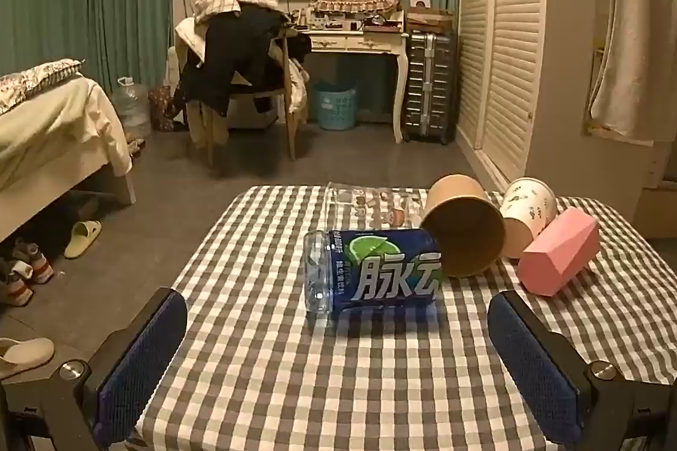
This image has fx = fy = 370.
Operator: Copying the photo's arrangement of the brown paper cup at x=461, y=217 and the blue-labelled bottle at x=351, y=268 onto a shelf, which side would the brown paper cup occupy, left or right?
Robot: right
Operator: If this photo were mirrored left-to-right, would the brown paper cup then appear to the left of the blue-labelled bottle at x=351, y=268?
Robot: yes
